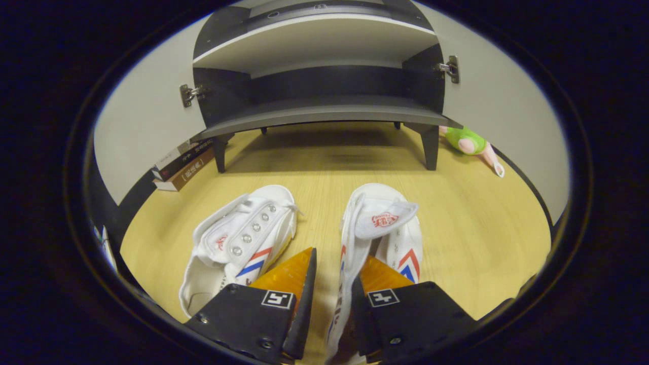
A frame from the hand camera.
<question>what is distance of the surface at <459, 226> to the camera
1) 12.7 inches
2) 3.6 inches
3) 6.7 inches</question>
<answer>3</answer>
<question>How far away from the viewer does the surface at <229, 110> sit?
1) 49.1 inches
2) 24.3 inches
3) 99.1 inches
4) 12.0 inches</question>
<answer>4</answer>
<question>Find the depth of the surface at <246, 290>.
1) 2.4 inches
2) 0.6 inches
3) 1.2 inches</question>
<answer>1</answer>
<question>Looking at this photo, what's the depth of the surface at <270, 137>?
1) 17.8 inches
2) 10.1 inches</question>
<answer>1</answer>
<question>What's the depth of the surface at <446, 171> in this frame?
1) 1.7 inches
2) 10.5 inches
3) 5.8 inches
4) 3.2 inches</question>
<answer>2</answer>
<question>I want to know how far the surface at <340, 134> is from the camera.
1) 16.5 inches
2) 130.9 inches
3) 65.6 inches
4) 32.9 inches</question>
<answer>1</answer>
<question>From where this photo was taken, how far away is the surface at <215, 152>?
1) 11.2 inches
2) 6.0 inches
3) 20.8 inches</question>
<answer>1</answer>
